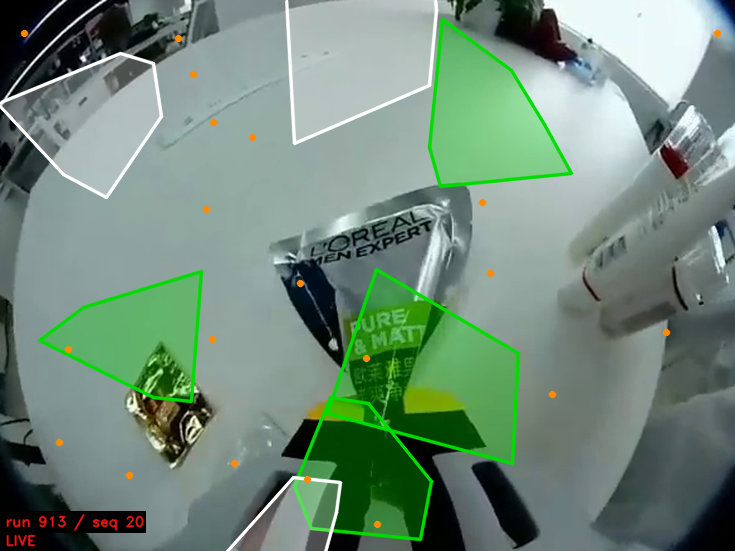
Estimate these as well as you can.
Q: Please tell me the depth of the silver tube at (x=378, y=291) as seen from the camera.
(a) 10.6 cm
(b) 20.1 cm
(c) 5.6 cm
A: (a) 10.6 cm
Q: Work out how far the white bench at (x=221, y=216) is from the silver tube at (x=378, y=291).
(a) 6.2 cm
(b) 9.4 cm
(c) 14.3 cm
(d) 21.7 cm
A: (c) 14.3 cm
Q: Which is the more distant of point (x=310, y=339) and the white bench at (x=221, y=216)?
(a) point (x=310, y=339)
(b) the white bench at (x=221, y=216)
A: (b) the white bench at (x=221, y=216)
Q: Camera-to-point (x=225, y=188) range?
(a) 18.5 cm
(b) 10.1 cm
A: (a) 18.5 cm
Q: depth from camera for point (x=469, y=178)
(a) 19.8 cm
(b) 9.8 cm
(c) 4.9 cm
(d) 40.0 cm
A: (a) 19.8 cm
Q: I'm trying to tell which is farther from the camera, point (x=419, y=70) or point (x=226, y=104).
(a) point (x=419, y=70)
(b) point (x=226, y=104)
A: (a) point (x=419, y=70)
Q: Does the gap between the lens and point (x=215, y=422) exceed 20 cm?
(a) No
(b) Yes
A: (a) No
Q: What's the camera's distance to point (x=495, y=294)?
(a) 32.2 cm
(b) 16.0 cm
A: (b) 16.0 cm
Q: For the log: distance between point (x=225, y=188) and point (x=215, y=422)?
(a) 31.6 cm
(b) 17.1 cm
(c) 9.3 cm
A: (b) 17.1 cm
